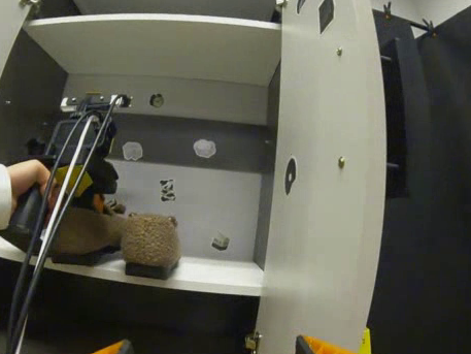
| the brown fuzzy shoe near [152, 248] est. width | 7.8 centimeters |
